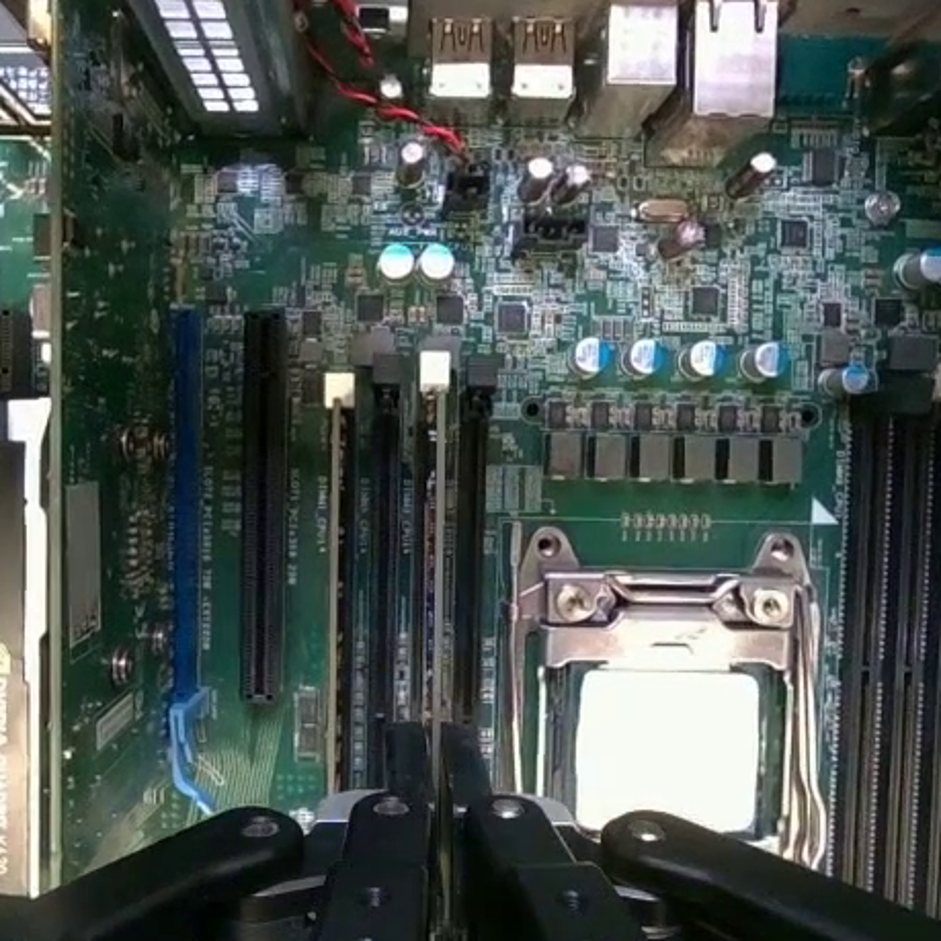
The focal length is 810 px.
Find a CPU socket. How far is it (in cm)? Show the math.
Position in the image: (679, 698)
Opposite edges: (538, 693), (819, 700)
Size in the image = sqrt((819 - 538)^2 + (700 - 693)^2) = 281 px
Real size: about 6.7 cm
Distance from the camera = focal length * real size / size in the image = 810 * 6.7 / 281 = 19.3 cm
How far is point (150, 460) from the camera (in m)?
0.164
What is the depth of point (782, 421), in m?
0.191
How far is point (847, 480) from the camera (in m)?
0.192
